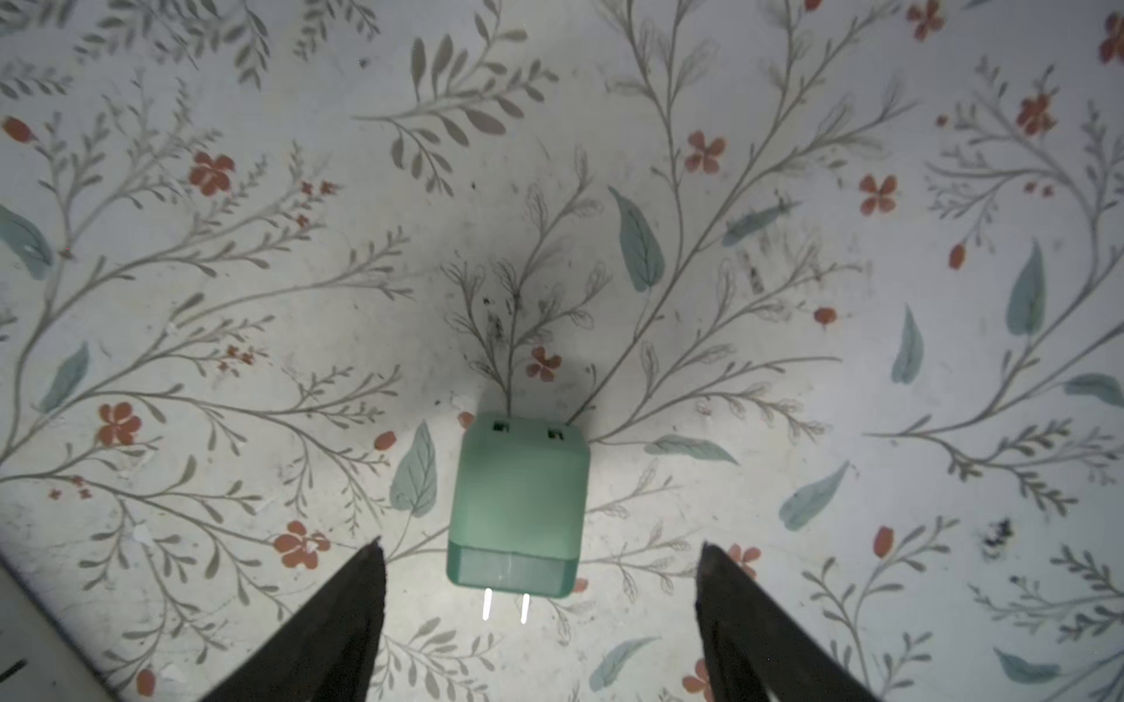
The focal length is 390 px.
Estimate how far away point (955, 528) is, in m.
0.147
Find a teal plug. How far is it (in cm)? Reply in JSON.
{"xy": [517, 522], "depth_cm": 11.8}
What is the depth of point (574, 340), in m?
0.140
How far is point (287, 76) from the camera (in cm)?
13.0
